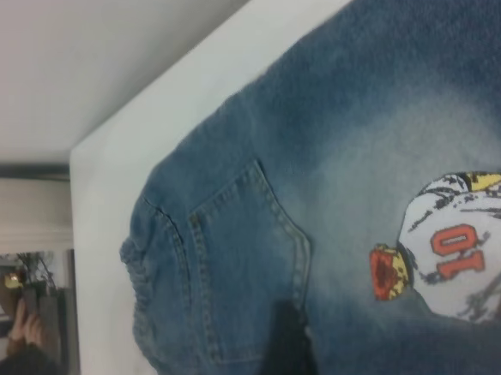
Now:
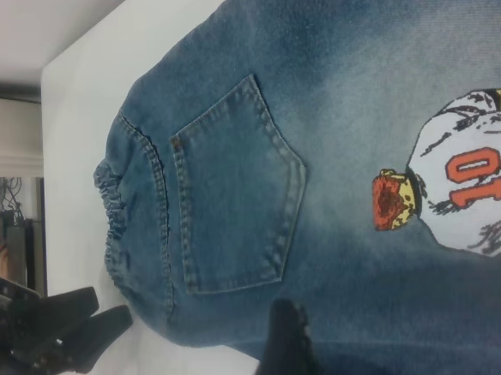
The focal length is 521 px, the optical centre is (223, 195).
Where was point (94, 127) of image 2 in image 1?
[119, 203]
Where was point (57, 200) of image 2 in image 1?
[86, 273]
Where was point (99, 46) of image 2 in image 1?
[121, 129]
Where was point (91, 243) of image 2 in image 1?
[120, 315]
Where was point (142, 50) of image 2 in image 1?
[160, 134]
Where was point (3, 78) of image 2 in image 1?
[34, 160]
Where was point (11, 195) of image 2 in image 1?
[43, 266]
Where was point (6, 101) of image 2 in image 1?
[37, 180]
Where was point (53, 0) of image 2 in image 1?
[78, 92]
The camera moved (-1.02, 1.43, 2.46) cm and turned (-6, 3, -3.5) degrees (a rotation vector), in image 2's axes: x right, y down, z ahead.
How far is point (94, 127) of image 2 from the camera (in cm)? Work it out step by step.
In image 1: (119, 203)
Lens distortion: small
Without the rotation = (119, 203) rotated by (6, -3, 3.5) degrees = (91, 141)
Shift in y = 141 - 127 = 14 px
Pixels from centre = 141 - 195 = -54 px
Depth = (focal length * move down - pixels from centre * move ahead) / shift = (521 * 1.43 - (-54) * 2.46) / 14 = (745.03 - (-132.84)) / 14 = 877.87 / 14 = 62.7 cm
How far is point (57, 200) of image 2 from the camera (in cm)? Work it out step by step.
In image 1: (86, 273)
Lens distortion: small
Without the rotation = (86, 273) rotated by (6, -3, 3.5) degrees = (55, 209)
Shift in y = 209 - 200 = 9 px, too small to triangulate
Depth ~ 81.1 cm
